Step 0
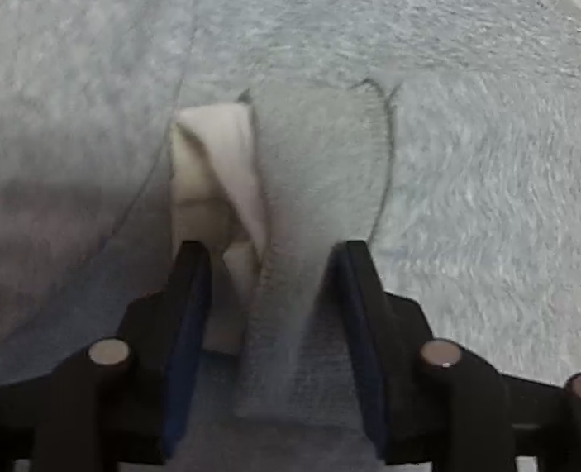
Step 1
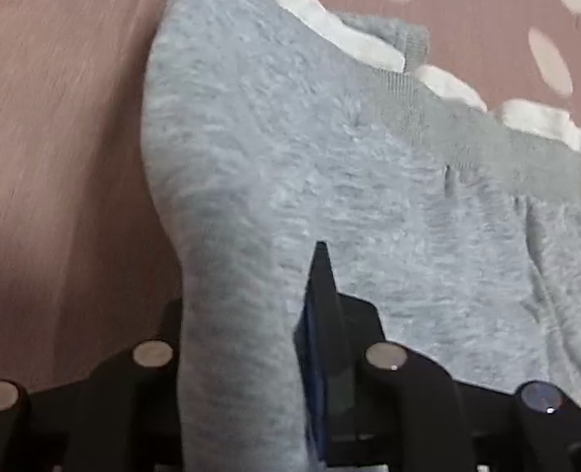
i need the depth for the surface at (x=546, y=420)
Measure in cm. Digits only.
7
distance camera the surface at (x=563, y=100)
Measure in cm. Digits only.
39
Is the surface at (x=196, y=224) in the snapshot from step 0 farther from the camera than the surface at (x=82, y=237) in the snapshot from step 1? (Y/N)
N.
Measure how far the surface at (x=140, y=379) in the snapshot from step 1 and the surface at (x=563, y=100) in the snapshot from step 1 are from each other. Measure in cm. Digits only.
44
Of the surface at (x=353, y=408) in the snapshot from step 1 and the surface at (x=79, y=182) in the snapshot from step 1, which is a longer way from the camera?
surface at (x=79, y=182) in the snapshot from step 1
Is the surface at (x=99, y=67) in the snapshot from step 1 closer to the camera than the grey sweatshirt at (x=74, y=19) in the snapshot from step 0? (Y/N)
N.
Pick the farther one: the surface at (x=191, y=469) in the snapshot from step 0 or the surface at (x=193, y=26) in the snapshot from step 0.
surface at (x=193, y=26) in the snapshot from step 0
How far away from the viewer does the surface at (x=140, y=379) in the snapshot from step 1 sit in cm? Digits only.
8
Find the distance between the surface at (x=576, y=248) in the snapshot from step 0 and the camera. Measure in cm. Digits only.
17
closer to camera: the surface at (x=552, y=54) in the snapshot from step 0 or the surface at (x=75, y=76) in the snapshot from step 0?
surface at (x=75, y=76) in the snapshot from step 0
